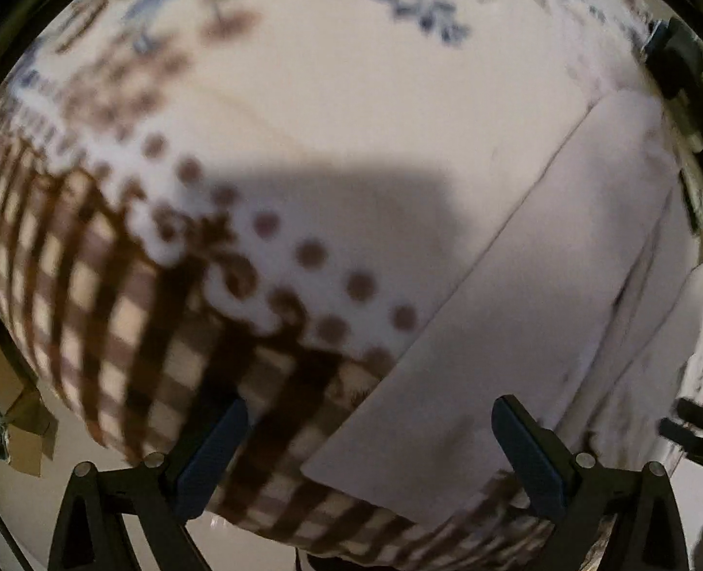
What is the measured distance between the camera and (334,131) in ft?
0.275

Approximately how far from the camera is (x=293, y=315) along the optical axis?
0.305 ft

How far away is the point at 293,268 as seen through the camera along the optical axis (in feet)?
0.294

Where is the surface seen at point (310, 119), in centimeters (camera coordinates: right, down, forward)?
(-1.3, -5.2, 8.2)

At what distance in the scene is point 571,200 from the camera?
10.2 cm

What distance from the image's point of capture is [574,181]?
10.1 centimetres

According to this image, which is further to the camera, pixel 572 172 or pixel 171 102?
pixel 572 172

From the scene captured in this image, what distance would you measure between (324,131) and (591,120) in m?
0.135

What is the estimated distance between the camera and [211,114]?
75 mm

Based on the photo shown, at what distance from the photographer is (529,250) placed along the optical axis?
103 mm

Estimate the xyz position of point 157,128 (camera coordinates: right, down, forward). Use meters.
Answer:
(-0.063, -0.052, 0.071)

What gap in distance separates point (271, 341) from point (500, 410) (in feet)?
0.278

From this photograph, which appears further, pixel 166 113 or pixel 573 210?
pixel 573 210

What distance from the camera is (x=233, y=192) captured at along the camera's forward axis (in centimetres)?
8.1

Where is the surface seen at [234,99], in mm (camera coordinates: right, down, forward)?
(-37, -59, 76)

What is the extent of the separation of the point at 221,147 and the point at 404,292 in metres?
0.075

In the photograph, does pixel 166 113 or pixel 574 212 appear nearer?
pixel 166 113

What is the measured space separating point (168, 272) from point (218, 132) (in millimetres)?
46

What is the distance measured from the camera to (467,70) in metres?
0.089

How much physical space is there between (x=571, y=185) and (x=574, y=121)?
1.53 inches

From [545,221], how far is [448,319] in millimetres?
60
